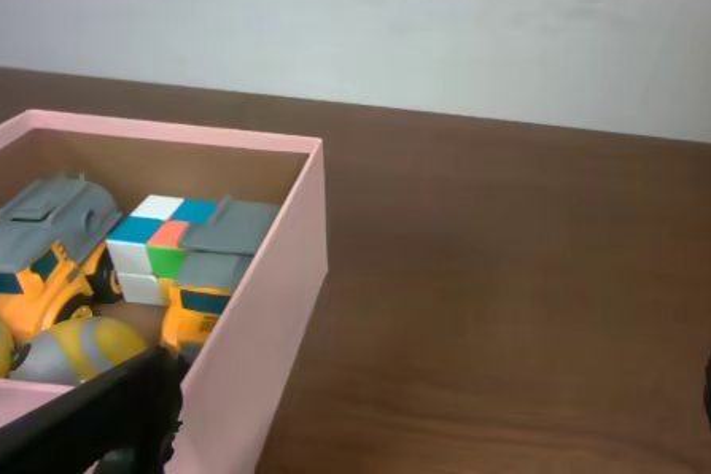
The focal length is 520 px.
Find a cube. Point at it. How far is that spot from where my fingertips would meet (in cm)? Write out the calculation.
Where the fingertips would meet: pixel (426, 375), depth: about 9.5 cm
Cube: pixel (134, 233), depth: about 30.8 cm
Forward = object depth - fingertip depth = 30.8 - 9.5 = 21.3 cm
Right of the fingertips: about -17.6 cm
Down from the fingertips: about -0.6 cm
Distance = sqrt(forward^2 + right^2 + down^2) = sqrt(21.3^2 + (-17.6)^2 + (-0.6)^2) = 27.6 cm
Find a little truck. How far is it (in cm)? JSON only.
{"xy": [31, 268], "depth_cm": 26.2}
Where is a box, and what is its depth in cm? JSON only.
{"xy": [140, 156], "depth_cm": 33.0}
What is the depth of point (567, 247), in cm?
41.5
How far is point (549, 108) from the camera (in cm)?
61.0
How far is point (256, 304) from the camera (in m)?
0.227
